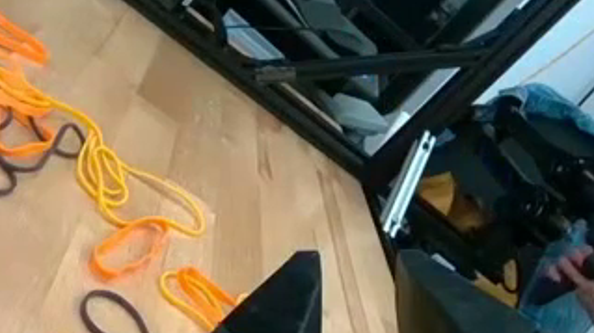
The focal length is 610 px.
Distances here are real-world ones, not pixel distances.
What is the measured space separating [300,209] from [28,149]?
0.995 feet

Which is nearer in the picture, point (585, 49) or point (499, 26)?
point (499, 26)

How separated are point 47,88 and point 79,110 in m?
0.026

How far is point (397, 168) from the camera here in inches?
32.71

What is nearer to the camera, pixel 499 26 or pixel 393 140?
pixel 499 26

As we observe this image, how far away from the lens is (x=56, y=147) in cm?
38.2

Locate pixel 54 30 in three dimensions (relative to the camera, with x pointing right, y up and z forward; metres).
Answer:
(-0.204, 0.114, 0.502)

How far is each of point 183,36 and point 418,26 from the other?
3.215m

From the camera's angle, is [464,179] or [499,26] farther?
[464,179]

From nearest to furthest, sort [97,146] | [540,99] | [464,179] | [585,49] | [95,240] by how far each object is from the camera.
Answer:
[95,240]
[97,146]
[540,99]
[464,179]
[585,49]

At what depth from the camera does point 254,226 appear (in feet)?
1.653

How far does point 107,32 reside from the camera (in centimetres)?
58.3

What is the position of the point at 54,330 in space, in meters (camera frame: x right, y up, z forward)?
(-0.113, -0.076, 0.277)

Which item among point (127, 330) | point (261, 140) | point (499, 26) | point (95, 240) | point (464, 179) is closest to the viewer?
point (127, 330)

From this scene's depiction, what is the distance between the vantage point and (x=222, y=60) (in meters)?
0.750

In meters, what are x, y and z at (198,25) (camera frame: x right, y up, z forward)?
(-0.123, 0.176, 0.748)

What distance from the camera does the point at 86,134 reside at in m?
0.419

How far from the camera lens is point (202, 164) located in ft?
1.697

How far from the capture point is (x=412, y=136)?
827mm

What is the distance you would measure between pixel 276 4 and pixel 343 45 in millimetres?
150

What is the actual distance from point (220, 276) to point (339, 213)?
0.948 ft

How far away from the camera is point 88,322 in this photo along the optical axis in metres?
0.295

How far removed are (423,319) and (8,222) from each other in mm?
284
